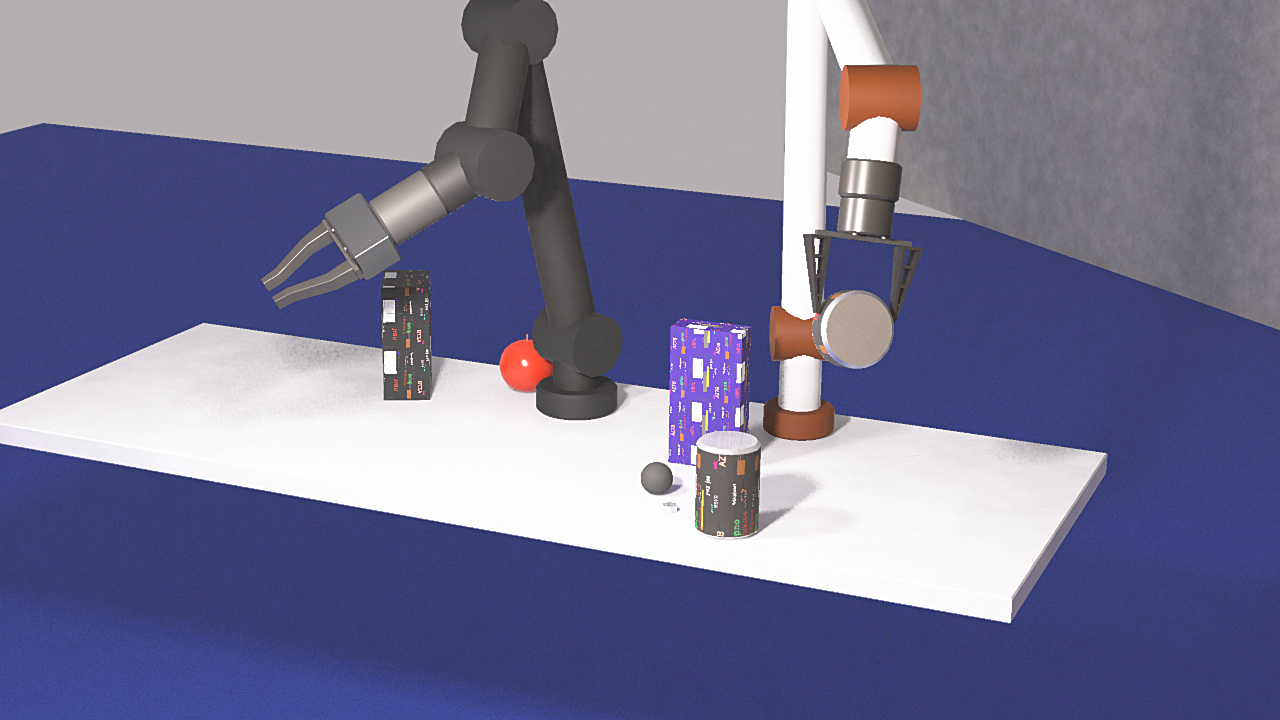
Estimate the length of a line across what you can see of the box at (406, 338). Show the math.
True size ≈ 17.7 cm
Opposite edges: (405, 270), (407, 399)
Size in pixels = √((407 - 405)² + (399 - 270)²) = 129 px
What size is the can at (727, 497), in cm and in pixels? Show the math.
True size ≈ 12.3 cm
Opposite edges: (726, 539), (729, 431)
Size in pixels = √((729 - 726)² + (539 - 431)²) = 108 px
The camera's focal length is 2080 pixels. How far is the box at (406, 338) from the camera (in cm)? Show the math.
Distance from the camera = focal length · true size / size in pixels = 2080 · 17.7 / 129 = 285.4 cm
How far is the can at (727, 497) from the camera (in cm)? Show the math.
Distance from the camera = focal length · true size / size in pixels = 2080 · 12.3 / 108 = 236.9 cm
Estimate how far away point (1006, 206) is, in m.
6.892
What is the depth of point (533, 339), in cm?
282.0
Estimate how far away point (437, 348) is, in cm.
556.7
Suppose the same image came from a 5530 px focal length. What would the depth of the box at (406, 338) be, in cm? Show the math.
Distance from the camera = focal length · true size / size in pixels = 5530 · 17.7 / 129 = 758.8 cm
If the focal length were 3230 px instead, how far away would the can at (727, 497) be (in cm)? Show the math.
Distance from the camera = focal length · true size / size in pixels = 3230 · 12.3 / 108 = 367.9 cm
